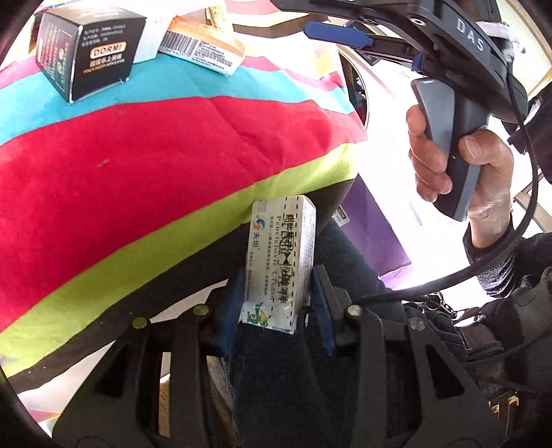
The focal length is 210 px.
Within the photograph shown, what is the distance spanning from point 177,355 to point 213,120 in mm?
126

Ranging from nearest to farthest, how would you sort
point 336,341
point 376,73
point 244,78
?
point 336,341 → point 244,78 → point 376,73

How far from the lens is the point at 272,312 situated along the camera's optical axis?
0.104 m

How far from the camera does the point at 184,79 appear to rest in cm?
11.9

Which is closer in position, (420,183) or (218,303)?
(218,303)

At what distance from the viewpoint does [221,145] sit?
11.6 cm

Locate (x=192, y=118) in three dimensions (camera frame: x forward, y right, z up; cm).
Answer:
(10.8, -5.0, 5.7)

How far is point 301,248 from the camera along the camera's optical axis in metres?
0.111

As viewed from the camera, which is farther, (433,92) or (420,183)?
(420,183)

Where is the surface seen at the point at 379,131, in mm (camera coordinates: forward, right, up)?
(553, 305, 255)

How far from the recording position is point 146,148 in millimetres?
84

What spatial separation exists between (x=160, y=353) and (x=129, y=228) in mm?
55

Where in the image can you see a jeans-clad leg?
[276,379]

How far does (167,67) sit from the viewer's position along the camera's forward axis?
11.2cm

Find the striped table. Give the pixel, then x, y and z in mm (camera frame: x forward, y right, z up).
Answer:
(138, 165), at (80, -63, 23)

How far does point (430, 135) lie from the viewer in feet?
0.339

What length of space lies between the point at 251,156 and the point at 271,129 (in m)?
0.039

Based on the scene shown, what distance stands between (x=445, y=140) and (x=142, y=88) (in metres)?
0.194

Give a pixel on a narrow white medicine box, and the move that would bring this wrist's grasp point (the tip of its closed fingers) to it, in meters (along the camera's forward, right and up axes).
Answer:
[279, 262], offset (-0.018, 0.001, 0.010)

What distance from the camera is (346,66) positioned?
0.489 m
